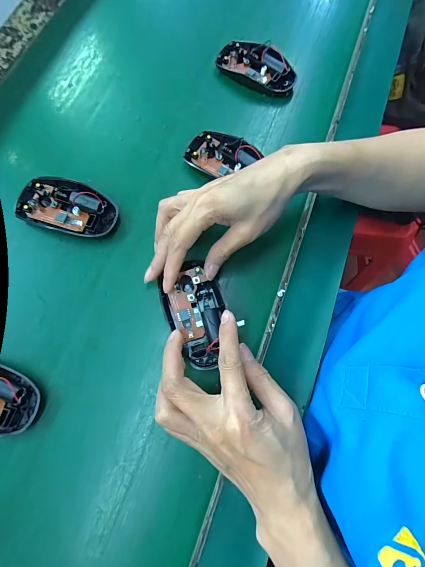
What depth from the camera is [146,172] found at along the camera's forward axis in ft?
1.19

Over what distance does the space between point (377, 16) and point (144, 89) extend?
0.35 meters

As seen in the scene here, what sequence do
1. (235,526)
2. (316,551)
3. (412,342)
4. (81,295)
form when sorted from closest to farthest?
(412,342)
(316,551)
(235,526)
(81,295)

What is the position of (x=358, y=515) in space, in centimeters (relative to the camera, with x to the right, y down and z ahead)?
(8.0, 12.7, 17.0)

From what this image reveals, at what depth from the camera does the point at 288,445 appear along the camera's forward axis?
0.712 feet

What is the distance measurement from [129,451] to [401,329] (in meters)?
0.24

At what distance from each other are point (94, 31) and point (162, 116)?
0.18 meters

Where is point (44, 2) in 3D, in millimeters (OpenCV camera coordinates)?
(-234, -393, 430)

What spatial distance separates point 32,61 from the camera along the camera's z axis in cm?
39.2

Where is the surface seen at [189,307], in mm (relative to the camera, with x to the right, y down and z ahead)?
(-22, 23, 297)

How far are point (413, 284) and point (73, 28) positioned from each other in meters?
0.52

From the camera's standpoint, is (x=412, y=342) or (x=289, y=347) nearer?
(x=412, y=342)

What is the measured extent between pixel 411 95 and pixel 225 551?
92.8 cm

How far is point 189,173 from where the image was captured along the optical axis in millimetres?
362

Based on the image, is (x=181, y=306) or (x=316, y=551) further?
(x=181, y=306)

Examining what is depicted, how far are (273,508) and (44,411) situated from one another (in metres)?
0.21

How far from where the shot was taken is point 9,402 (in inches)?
10.55

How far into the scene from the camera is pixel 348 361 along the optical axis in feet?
0.71

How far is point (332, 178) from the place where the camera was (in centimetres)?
27.5

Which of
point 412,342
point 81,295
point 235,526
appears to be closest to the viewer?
point 412,342

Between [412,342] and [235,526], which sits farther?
[235,526]

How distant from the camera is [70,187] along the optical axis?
328 mm

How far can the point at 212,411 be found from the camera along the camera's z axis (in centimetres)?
22.3
